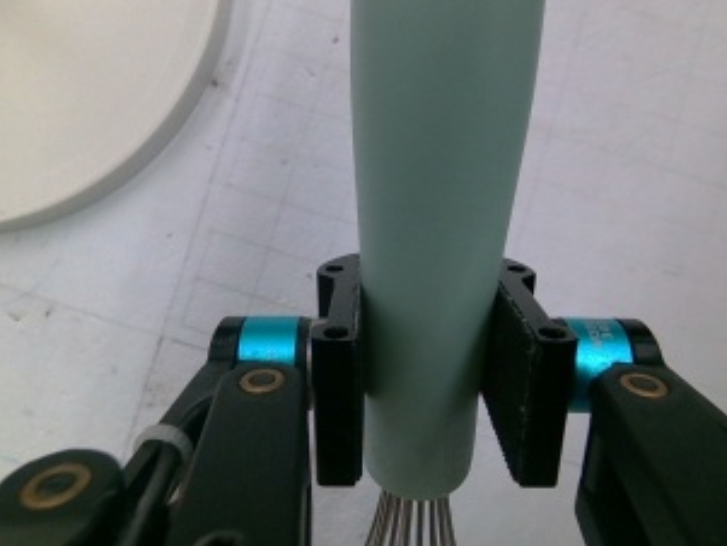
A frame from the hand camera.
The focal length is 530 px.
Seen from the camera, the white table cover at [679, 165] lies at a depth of 21 centimetres.
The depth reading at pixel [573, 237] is 21 centimetres.
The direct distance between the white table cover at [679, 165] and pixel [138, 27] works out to 22 centimetres.
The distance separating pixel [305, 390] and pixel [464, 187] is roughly 4 centimetres.
